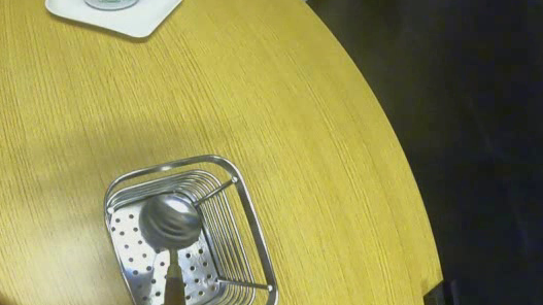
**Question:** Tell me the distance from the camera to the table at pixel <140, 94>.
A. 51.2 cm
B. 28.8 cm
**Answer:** B

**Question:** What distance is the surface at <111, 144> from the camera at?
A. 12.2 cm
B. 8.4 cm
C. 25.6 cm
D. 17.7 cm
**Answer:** C

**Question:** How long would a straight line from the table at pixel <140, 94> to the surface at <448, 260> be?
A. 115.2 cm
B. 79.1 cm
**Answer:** B

